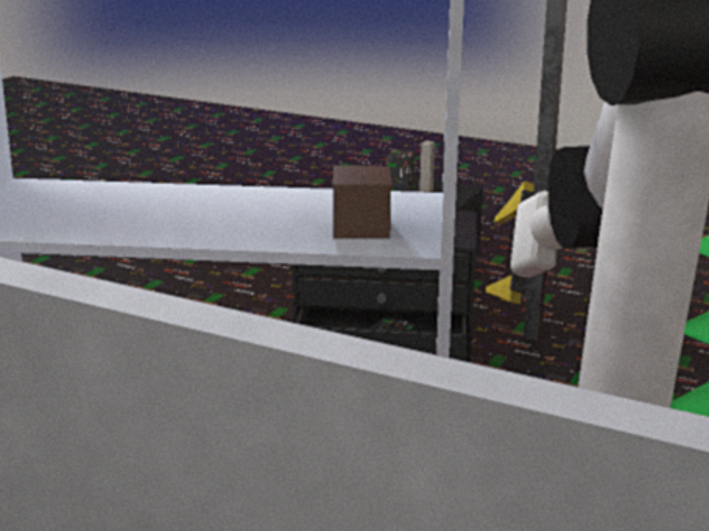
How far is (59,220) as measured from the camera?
3.424 feet

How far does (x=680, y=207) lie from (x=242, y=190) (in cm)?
48.7

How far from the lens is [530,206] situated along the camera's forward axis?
1186 mm

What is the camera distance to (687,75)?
728 millimetres

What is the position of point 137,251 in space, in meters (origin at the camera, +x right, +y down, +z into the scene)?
(-0.195, -0.013, 0.986)

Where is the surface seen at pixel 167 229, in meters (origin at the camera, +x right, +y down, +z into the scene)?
(-0.175, -0.034, 1.023)

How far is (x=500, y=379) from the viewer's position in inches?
14.24

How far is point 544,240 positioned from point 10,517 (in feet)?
2.497

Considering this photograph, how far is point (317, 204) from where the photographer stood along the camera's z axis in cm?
108.9

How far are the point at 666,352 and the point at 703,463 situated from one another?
0.545 metres

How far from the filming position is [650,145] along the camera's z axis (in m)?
0.771

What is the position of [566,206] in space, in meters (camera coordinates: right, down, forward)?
(0.198, -0.056, 1.030)

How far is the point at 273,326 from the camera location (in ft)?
1.300

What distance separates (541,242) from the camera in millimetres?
1148

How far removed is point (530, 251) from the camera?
1160mm
